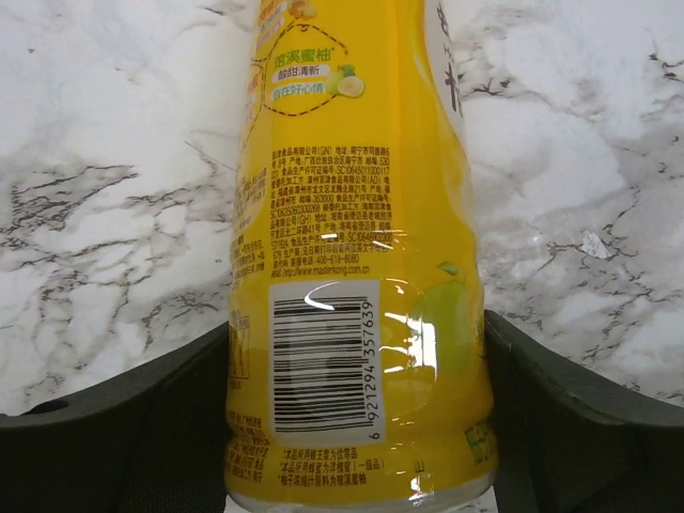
(1) Tell me the distance between the camera and the spot at (55,83). Roughly is fine. Don't use digits.
Solution: seven inches
(2) Quick one: the spot at (236,72) nearer the lens than the spot at (279,306)? Reply YES or NO.
Solution: NO
(3) Camera-to-spot at (214,76) range? Roughly is fine. Don't use digits.
Solution: seven inches
(4) Estimate the camera's range to the spot at (313,448). Roughly is fine. Don't use digits.
Solution: four inches
(5) How much distance separates the camera from the spot at (288,401)? Roughly is fine. Don't use digits.
Solution: four inches
